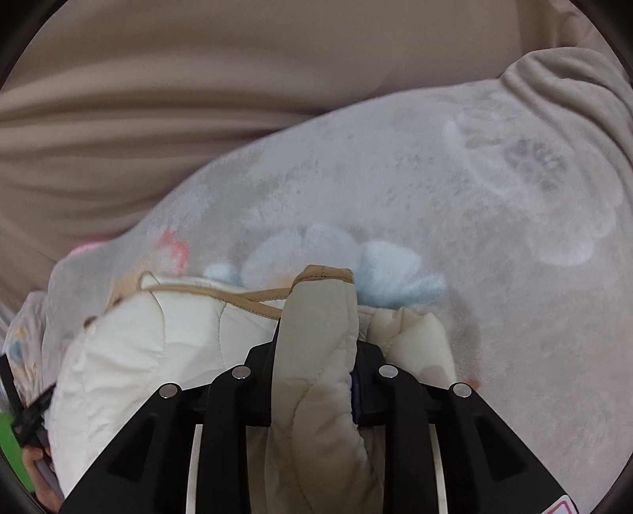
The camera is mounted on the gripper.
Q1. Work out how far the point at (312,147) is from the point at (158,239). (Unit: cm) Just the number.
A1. 20.4

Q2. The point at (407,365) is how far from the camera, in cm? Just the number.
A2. 9.3

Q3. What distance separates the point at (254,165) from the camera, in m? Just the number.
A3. 0.233

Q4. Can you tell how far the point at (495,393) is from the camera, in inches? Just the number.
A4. 3.8

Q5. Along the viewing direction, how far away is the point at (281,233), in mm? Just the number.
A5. 180

